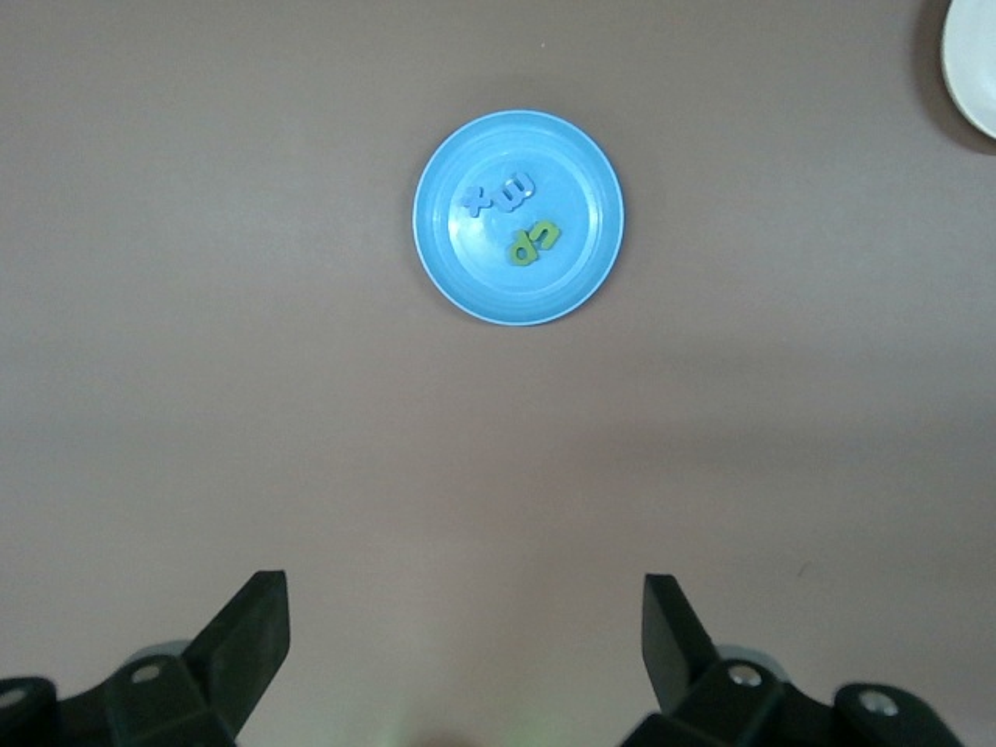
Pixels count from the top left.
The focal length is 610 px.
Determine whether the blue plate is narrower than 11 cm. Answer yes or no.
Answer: No.
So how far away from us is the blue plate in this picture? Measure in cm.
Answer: 57.5 cm.
